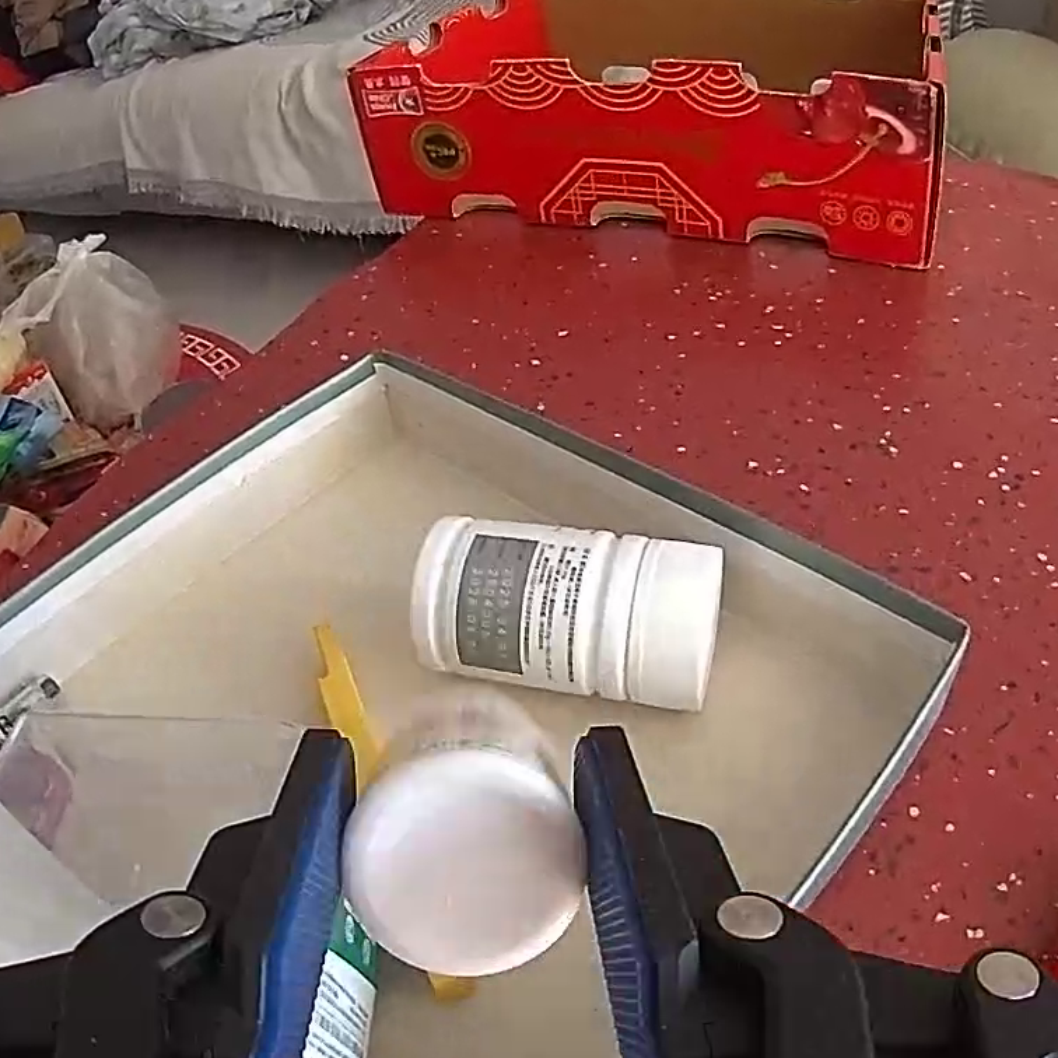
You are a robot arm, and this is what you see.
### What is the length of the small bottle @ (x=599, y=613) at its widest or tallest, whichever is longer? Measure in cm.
7.0 cm, roughly.

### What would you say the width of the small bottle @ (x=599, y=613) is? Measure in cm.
That'd be about 3.8 cm.

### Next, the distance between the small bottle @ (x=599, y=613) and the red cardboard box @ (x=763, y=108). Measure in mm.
Approximately 257 mm.

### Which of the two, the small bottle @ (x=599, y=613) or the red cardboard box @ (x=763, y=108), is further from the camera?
The farther one is the red cardboard box.

